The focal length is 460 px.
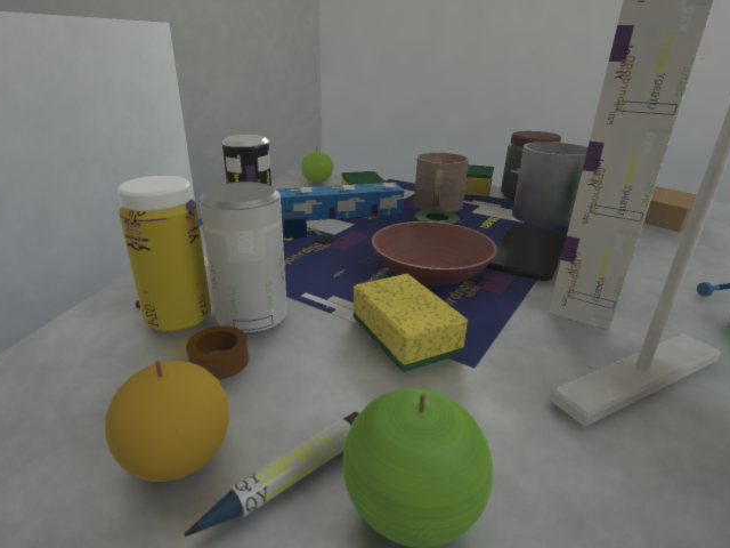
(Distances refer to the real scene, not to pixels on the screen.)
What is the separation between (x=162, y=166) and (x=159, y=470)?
79.4cm

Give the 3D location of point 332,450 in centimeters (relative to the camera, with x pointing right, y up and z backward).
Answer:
(-2.0, -10.7, -27.7)

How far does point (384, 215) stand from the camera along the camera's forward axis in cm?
69.2

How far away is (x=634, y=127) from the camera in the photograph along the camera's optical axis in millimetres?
359

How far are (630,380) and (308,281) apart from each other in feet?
0.998

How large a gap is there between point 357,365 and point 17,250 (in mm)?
552

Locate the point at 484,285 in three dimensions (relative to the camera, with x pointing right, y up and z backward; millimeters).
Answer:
(127, -13, -497)

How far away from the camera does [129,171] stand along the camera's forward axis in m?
0.811

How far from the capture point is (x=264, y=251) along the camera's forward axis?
0.371 meters

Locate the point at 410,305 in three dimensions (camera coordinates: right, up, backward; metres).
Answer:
(0.037, -0.026, -0.387)

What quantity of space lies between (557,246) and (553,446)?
0.335 metres

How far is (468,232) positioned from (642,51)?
244mm

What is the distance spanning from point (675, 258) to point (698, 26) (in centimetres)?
15.6

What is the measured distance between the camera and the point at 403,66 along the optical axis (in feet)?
3.398

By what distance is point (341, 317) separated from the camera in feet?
1.418

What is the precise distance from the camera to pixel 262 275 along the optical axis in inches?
14.94

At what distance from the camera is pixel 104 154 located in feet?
2.457

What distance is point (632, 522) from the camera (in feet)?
0.842
